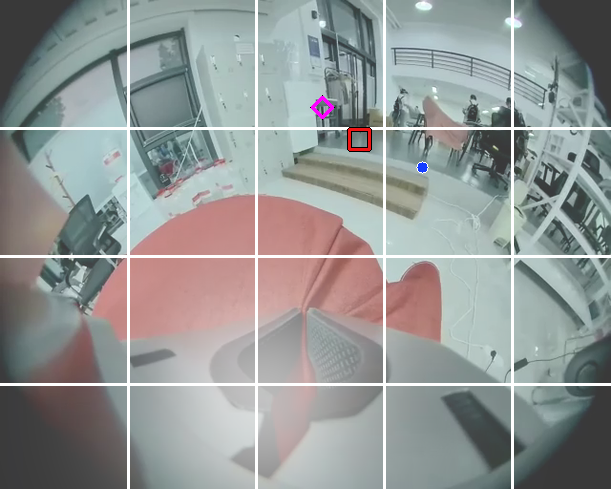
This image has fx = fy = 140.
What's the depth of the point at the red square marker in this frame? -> 2.26 m or so.
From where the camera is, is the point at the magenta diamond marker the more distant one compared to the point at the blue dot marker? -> yes
